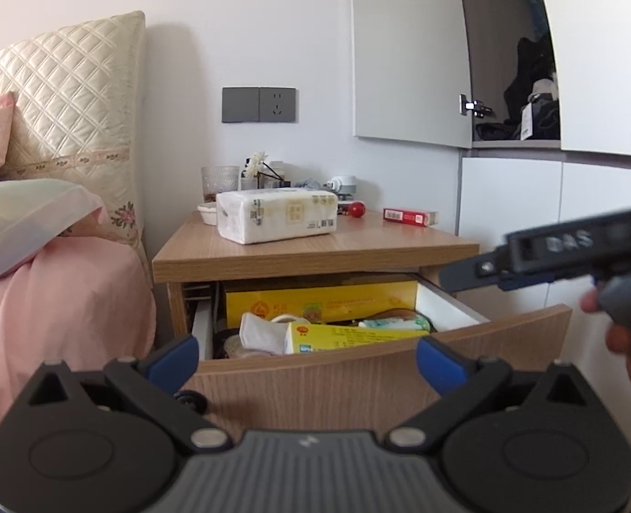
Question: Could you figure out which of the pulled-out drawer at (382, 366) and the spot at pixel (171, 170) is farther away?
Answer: Farther: the spot at pixel (171, 170)

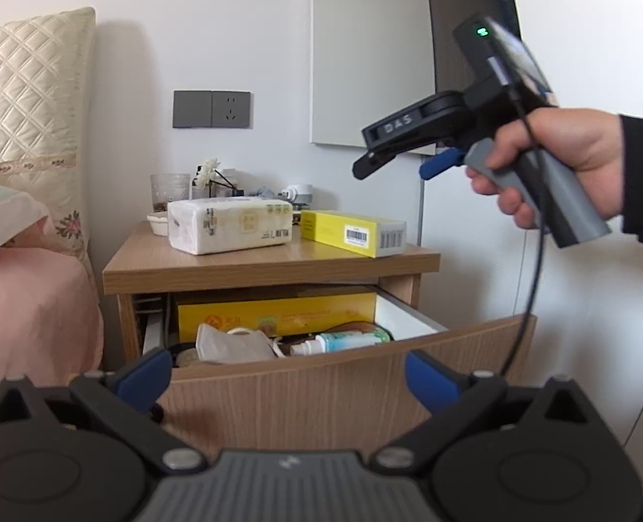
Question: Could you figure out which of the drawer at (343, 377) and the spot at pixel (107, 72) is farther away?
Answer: Farther: the spot at pixel (107, 72)

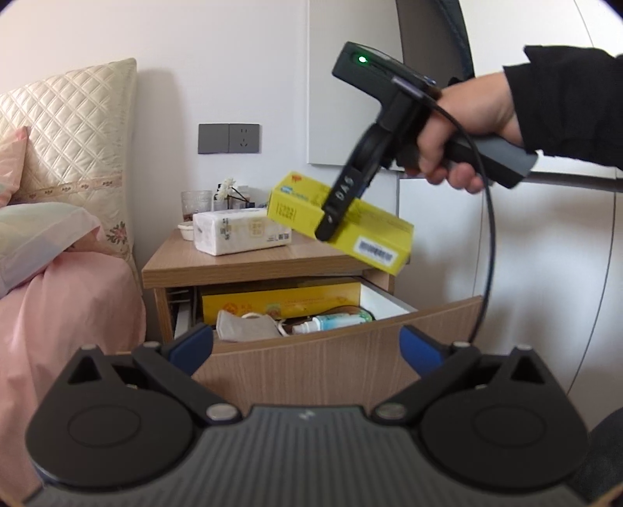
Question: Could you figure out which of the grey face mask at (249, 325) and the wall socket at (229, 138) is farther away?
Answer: Farther: the wall socket

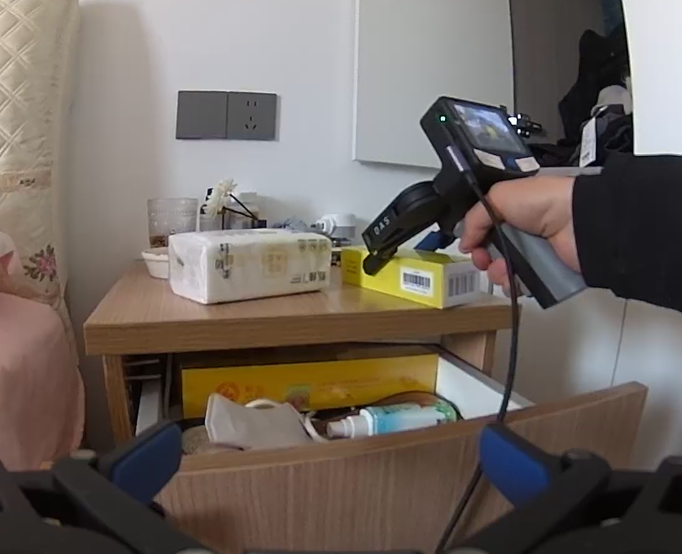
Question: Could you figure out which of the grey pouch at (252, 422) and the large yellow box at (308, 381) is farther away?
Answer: Farther: the large yellow box

